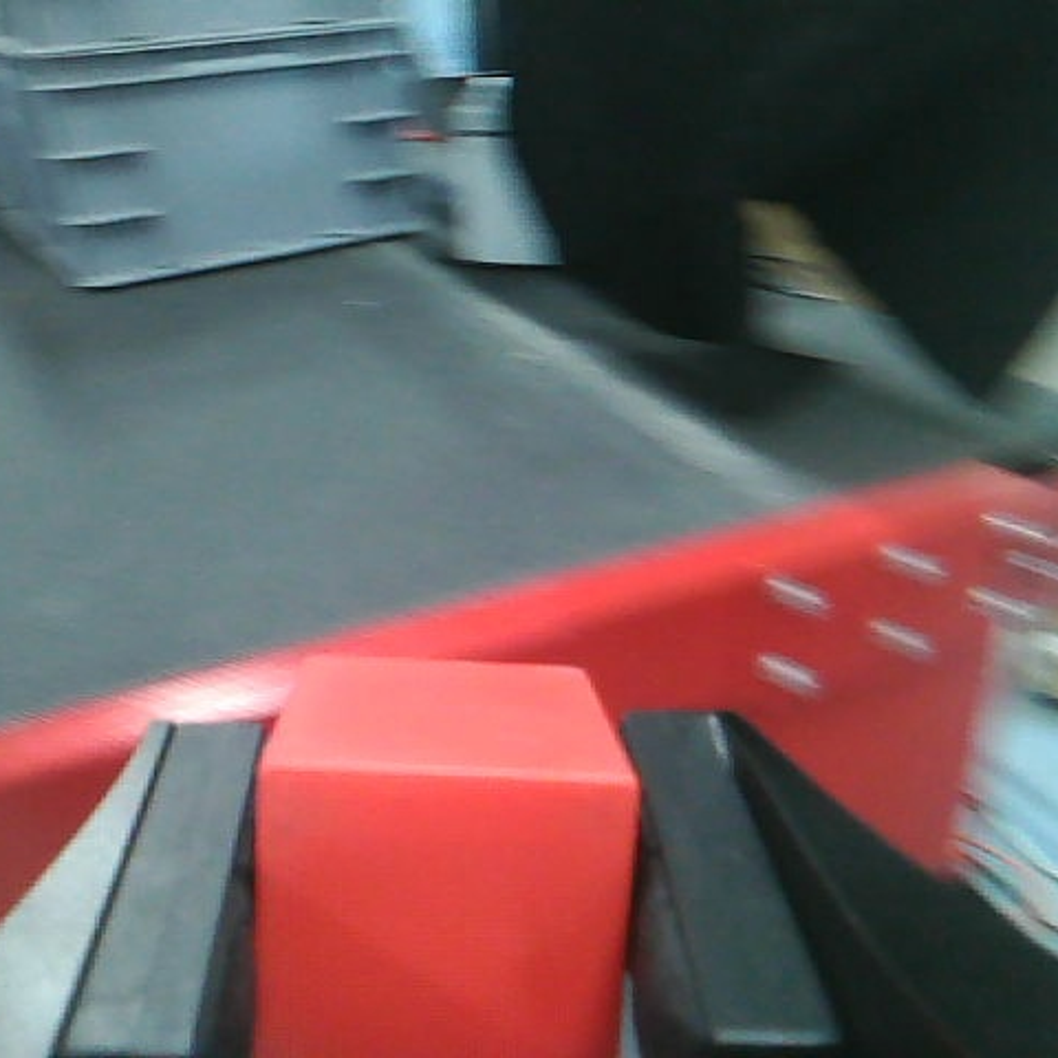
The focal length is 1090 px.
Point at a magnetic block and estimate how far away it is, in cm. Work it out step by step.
Position in the image: (450, 805)
Edges: (256, 858), (633, 858)
Apparent size = 633 - 256 = 377 px
Physical size ~ 3.3 cm
Distance = focal length * physical size / apparent size = 1090 * 3.3 / 377 = 9.5 cm
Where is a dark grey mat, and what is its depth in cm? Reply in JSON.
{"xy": [168, 488], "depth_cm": 76.6}
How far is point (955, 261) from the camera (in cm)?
79.5
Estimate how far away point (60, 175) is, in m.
1.141
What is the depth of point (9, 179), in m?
1.272
